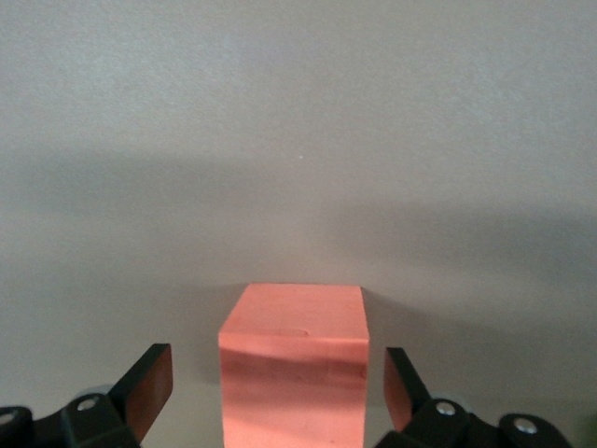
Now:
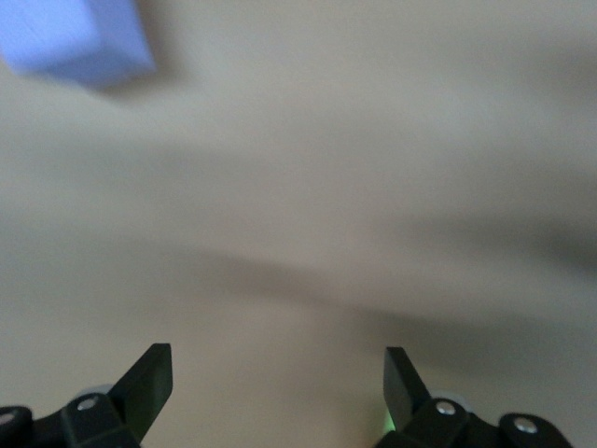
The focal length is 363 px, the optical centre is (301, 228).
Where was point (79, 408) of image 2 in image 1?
on the gripper
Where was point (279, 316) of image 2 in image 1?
[467, 297]
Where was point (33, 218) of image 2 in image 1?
[98, 175]
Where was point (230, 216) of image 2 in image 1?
[400, 149]
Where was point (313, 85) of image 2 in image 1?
out of view
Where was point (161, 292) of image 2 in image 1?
[290, 272]
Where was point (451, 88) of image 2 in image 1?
out of view
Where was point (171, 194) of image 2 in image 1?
[308, 122]
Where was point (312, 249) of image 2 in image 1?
[524, 192]
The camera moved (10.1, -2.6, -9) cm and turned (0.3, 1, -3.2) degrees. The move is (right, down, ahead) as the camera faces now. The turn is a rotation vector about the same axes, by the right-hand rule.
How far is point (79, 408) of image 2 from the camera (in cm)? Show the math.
In image 1: it moves with the camera, so can't triangulate
Estimated depth: about 10.2 cm
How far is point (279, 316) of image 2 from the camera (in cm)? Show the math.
In image 1: (467, 297)
Lens distortion: small
With the camera's turn undone = (467, 297) rotated by (-0.3, -1, 3.2) degrees = (455, 307)
Shift in x = 455 - 279 = 176 px
Pixels from centre = 455 - 301 = 154 px
Depth = (focal length * move right - pixels from centre * move ahead) / shift = (363 * 10.1 - 154 * (-9)) / 176 = (3666.3 - (-1386)) / 176 = 5052.3 / 176 = 28.7 cm
